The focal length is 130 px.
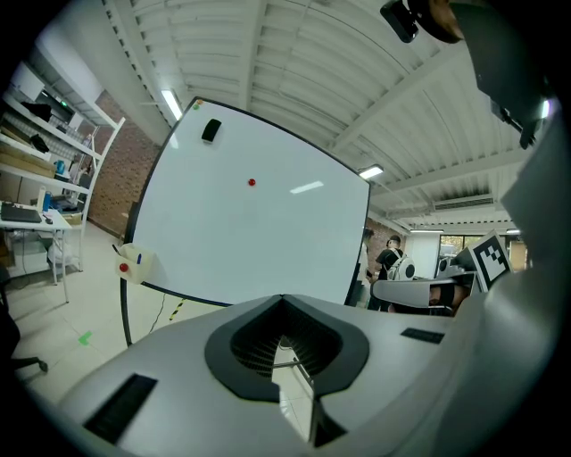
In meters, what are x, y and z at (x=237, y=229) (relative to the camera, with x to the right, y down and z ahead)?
(-0.196, 0.013, 0.540)

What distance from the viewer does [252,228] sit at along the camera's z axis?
0.563 meters

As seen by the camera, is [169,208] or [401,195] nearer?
[169,208]

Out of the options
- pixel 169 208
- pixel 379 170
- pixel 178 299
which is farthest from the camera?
pixel 379 170

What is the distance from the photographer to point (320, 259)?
0.702 metres

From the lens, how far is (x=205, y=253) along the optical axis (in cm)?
49.2

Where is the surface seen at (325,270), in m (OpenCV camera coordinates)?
(0.225, 0.248, 0.716)

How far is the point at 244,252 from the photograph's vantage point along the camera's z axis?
21.75 inches

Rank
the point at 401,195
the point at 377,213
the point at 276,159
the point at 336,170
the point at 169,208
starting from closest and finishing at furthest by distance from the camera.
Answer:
the point at 169,208, the point at 276,159, the point at 336,170, the point at 401,195, the point at 377,213

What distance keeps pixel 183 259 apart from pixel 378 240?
4968 millimetres

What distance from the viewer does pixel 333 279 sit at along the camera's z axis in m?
0.743

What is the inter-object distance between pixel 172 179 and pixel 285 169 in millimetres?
501

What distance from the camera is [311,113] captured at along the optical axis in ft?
5.271

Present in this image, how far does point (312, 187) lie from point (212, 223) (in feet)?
1.650

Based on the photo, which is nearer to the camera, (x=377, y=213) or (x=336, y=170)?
(x=336, y=170)

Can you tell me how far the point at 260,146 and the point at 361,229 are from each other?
787 millimetres

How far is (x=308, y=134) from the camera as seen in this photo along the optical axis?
2070mm

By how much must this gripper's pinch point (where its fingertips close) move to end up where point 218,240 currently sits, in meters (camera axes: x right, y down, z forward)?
(-0.278, 0.003, 0.401)

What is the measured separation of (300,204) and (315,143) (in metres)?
2.212

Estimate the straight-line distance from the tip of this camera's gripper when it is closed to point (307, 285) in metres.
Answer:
0.631

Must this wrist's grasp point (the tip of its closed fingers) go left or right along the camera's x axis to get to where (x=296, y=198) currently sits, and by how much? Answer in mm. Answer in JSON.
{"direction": "right", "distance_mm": 48}

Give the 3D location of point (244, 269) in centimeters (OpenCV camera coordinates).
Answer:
(-17.6, 18.3, 55.2)

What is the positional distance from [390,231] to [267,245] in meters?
5.355

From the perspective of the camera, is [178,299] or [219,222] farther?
[178,299]

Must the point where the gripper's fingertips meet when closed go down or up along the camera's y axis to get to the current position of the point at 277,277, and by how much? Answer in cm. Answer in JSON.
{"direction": "down", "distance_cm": 18.5}

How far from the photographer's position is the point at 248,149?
1.805 feet

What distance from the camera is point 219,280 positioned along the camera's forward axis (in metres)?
0.513
